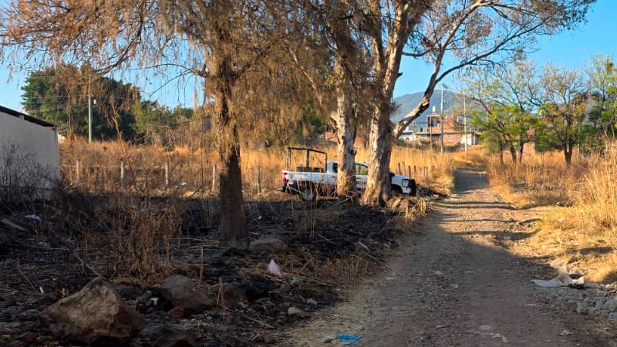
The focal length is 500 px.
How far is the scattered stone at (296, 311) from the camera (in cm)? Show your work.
Edge pixels: (287, 311), (306, 313)
Actual size ~ 21.9 cm
Size in the image = sqrt((306 - 287)**2 + (313 - 311)**2) = 19 px
Distance from the camera = focal length * actual size / size in the image = 500 * 21.9 / 19 = 576.3 cm
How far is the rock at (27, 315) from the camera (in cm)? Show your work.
Edge pixels: (18, 315), (39, 314)
Actual size ~ 19.2 cm
Size in the image = sqrt((39 - 18)**2 + (315 - 314)**2) = 21 px
Distance from the camera = focal length * actual size / size in the image = 500 * 19.2 / 21 = 457.1 cm
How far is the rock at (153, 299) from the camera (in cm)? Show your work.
Edge pixels: (134, 305), (170, 301)
Actual size ~ 37.5 cm
Size in the image = sqrt((170 - 134)**2 + (305 - 301)**2) = 36 px
Distance from the camera = focal length * actual size / size in the image = 500 * 37.5 / 36 = 520.8 cm
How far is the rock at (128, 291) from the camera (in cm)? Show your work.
Edge pixels: (115, 289), (143, 292)
Actual size ~ 29.5 cm
Size in the image = sqrt((143 - 115)**2 + (292 - 289)**2) = 28 px
Distance from the camera = focal length * actual size / size in the image = 500 * 29.5 / 28 = 526.8 cm
